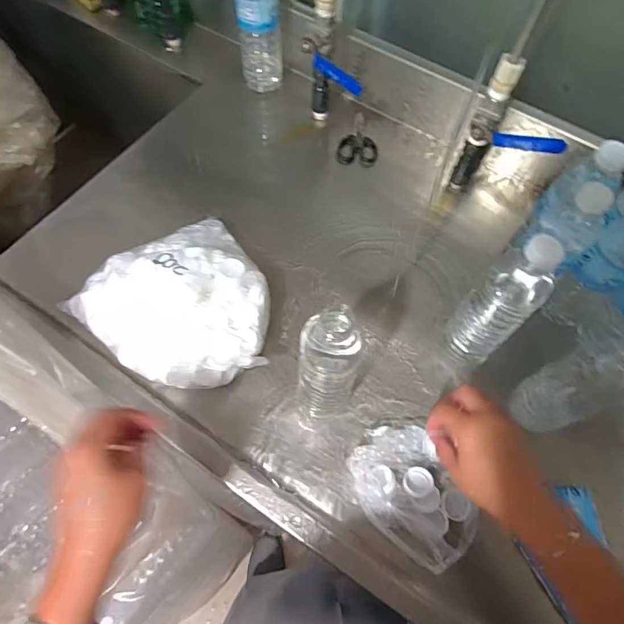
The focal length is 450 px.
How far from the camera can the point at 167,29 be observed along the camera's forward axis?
2.633 ft

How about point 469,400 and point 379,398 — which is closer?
point 469,400

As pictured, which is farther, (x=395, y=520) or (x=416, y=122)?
(x=416, y=122)

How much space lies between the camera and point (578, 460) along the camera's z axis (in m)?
0.513

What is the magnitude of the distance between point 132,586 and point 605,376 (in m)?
0.519

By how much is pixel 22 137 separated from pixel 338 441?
0.773 meters

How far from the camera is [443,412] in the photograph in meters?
0.426

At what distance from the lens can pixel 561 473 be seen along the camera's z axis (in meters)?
0.515

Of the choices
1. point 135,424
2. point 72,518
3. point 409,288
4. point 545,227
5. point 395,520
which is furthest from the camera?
point 409,288

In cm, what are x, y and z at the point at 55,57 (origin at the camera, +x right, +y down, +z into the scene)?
(-58.3, -57.8, 103.9)

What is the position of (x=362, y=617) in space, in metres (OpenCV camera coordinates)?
(0.055, 0.335, 0.488)

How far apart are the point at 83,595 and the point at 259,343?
0.924ft

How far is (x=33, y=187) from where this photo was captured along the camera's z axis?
90.5 centimetres

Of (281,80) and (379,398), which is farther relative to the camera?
(281,80)

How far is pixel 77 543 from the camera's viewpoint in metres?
0.321

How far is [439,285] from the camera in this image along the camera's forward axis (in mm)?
601

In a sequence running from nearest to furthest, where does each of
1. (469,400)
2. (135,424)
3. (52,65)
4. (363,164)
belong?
(135,424)
(469,400)
(363,164)
(52,65)

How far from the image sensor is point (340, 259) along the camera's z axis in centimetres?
62.0

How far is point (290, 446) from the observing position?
0.517 metres

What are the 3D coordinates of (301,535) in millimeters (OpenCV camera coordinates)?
(-11, 235, 471)

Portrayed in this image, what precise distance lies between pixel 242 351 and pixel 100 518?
8.75 inches

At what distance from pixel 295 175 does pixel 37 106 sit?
1.595 feet

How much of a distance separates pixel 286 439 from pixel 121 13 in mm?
824
